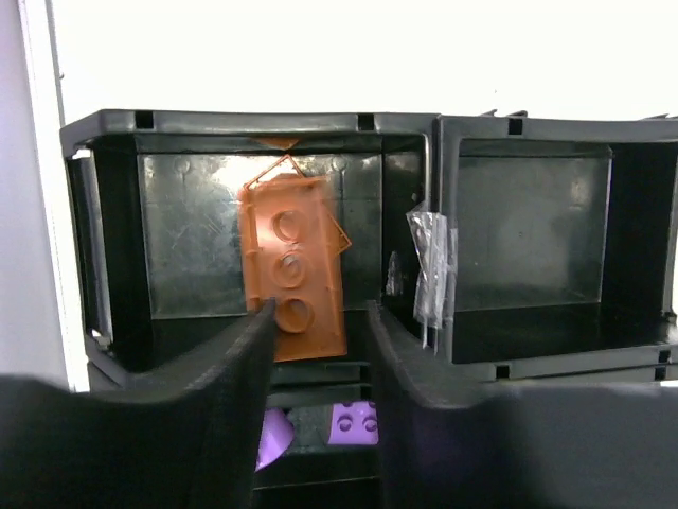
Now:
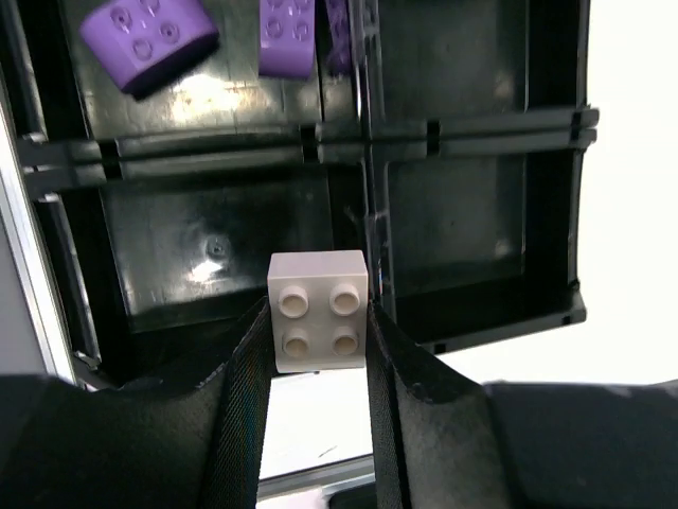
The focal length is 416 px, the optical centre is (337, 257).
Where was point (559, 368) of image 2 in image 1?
out of view
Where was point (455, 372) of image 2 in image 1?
on the gripper
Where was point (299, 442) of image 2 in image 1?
out of view
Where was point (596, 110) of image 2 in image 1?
out of view
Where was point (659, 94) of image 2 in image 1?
out of view
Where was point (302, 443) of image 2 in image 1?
out of view
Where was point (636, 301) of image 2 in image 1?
out of view
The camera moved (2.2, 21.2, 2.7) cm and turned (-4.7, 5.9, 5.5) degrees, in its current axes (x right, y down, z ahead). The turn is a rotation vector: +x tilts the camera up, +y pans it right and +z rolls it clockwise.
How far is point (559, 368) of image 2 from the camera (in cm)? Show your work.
Match in image 1: out of view, so can't triangulate
Depth by eye ~ 37.0 cm
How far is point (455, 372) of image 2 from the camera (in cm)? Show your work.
Match in image 1: it moves with the camera, so can't triangulate
Depth by eye ~ 8.4 cm
